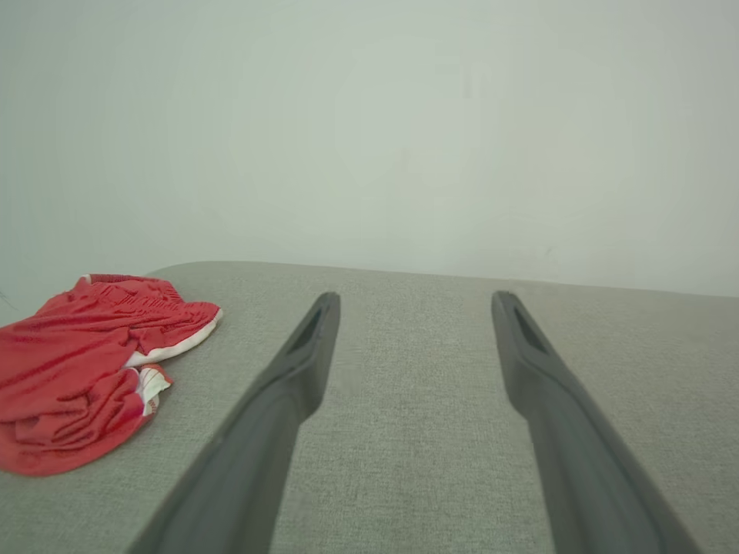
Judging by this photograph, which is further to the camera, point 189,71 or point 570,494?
point 189,71

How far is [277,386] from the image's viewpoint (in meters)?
0.075

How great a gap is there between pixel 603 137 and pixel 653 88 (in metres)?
0.099

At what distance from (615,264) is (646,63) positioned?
326 millimetres

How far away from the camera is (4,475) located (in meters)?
0.234

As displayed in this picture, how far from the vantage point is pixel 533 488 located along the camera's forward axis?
21.1 cm

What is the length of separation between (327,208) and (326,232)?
0.044 meters

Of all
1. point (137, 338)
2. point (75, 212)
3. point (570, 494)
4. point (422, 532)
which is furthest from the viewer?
point (75, 212)

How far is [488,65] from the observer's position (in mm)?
552

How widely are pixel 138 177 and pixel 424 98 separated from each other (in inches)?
19.48

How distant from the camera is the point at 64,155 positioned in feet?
2.203

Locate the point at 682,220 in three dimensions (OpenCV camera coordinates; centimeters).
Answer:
(55.3, -10.2, 59.4)

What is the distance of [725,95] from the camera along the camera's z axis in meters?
0.522

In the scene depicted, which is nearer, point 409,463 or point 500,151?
point 409,463

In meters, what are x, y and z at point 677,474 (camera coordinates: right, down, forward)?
(0.202, 0.130, 0.212)

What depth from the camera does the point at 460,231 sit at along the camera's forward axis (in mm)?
645

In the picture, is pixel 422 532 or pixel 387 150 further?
pixel 387 150

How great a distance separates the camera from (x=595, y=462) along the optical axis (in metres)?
0.055

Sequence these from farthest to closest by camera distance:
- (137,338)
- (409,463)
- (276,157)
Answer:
1. (276,157)
2. (137,338)
3. (409,463)

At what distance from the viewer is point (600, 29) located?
0.518 meters

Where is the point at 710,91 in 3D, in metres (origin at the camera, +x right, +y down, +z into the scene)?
(0.537, -0.296, 0.524)

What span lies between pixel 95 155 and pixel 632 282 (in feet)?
3.190

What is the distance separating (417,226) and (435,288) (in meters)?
0.220
